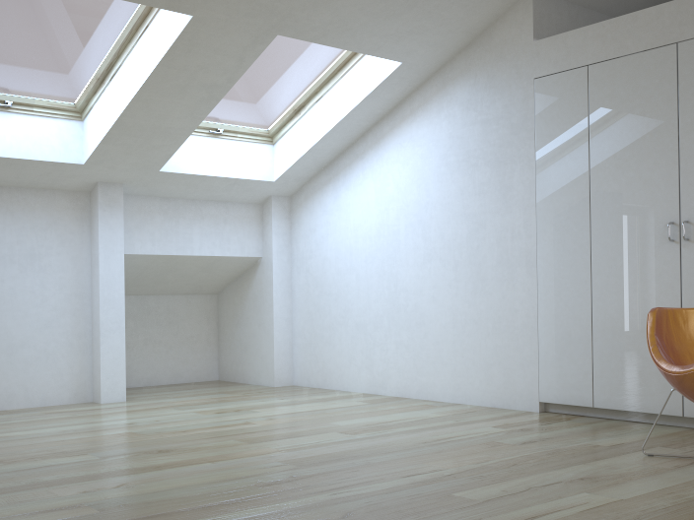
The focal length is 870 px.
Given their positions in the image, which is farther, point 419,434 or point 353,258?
point 353,258

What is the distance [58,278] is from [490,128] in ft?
11.4

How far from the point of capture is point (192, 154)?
7.26 m

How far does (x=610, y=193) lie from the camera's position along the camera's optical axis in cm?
531

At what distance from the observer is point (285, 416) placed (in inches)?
233

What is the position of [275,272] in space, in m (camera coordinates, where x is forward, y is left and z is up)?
(7.95, 0.63, -0.11)

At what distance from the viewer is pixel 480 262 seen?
20.3ft

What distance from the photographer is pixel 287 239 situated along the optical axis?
8.04 meters

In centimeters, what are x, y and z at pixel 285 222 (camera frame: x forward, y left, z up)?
(803, 55, 34)

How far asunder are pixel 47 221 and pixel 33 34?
160 cm

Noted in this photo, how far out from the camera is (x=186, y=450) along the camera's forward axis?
15.3 feet

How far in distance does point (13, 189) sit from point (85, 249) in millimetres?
682

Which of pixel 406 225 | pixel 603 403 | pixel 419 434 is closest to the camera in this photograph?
pixel 419 434

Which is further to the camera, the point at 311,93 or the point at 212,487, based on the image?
the point at 311,93

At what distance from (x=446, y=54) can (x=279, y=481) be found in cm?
371

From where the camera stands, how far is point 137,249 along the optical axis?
737 cm

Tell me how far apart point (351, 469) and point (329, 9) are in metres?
2.99

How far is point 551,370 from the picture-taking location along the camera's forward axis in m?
5.66

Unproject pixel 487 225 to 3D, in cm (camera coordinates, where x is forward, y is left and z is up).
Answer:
(615, -100, 25)

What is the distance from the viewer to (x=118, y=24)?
5.93 meters

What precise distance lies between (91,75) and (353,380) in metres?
3.09

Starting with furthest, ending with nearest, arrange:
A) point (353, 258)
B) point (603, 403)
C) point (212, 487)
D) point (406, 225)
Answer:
point (353, 258)
point (406, 225)
point (603, 403)
point (212, 487)

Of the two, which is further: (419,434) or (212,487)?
(419,434)
